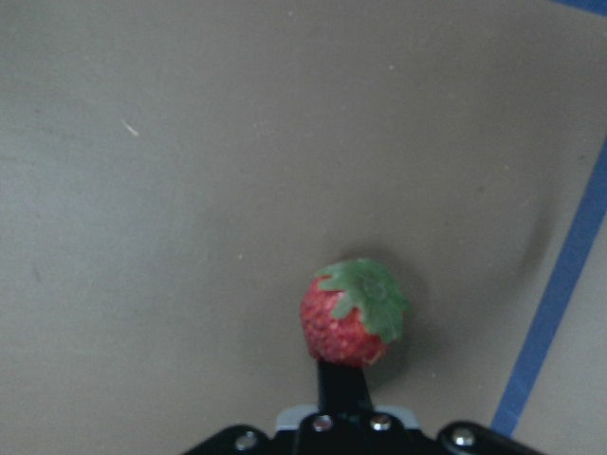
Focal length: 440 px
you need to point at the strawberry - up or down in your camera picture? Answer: up
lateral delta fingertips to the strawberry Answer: 0.2 cm right
